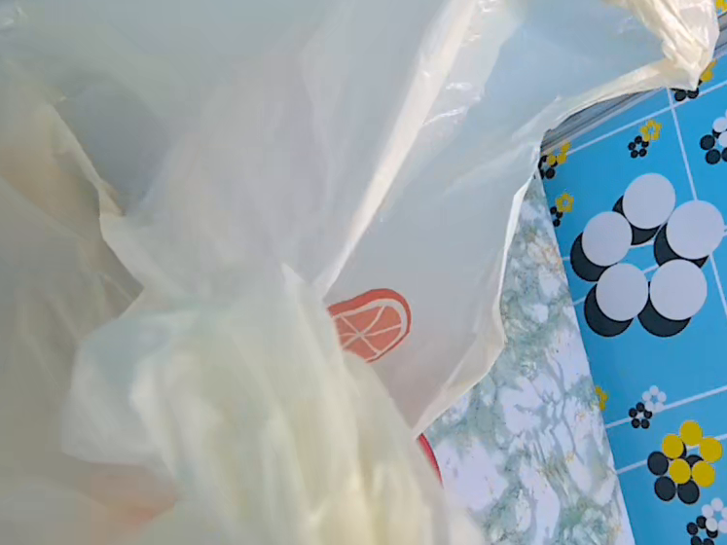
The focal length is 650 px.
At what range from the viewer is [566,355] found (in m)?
0.815

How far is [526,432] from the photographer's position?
2.234ft

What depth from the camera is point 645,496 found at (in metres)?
0.825

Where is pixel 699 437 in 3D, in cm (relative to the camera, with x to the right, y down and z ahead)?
(42.7, 19.4, 78.9)

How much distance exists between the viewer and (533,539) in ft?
2.040

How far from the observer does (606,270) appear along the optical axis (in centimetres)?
91.7

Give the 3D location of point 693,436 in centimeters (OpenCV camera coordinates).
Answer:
(42.3, 19.5, 79.6)

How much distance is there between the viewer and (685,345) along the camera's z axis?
2.686 feet

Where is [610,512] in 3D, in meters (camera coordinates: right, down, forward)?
(0.295, 0.263, 0.756)

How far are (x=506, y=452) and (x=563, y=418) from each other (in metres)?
0.143

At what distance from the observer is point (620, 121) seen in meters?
0.942

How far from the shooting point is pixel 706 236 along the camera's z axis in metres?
0.824

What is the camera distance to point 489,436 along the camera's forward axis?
627mm
